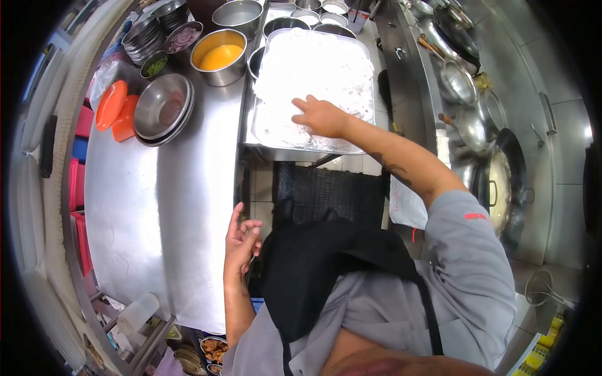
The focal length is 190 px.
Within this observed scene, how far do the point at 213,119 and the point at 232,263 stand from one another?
1.383 ft

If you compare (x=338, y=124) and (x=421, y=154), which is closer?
(x=421, y=154)

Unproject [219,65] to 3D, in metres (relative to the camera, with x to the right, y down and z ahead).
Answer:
(-0.272, -0.410, 0.483)

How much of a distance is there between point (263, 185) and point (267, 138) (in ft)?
2.87

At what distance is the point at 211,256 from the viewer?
1.689 ft

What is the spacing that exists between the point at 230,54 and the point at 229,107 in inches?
7.55

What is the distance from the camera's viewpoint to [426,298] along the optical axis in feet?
0.56

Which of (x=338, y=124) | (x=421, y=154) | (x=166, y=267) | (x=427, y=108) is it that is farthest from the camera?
(x=427, y=108)

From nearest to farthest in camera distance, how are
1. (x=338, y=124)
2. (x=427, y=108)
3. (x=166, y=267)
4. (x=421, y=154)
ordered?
(x=421, y=154), (x=338, y=124), (x=166, y=267), (x=427, y=108)

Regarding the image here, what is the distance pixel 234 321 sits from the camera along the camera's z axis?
1.112ft

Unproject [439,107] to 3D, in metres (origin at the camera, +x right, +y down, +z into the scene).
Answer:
(0.694, -0.427, 0.725)

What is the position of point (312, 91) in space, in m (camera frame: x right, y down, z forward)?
(0.024, -0.261, 0.453)

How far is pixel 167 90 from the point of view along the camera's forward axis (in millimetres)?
440

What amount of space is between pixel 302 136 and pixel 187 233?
0.45 meters

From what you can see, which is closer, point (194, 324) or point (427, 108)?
point (194, 324)

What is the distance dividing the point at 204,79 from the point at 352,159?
4.021 ft

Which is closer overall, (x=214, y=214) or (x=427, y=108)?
(x=214, y=214)

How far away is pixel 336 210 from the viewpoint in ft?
4.59

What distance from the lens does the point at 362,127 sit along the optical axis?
377 mm

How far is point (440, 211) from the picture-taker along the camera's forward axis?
0.23 meters

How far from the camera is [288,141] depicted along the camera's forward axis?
0.51 meters

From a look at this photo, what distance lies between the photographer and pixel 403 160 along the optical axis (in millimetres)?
314

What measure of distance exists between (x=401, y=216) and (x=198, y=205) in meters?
1.03
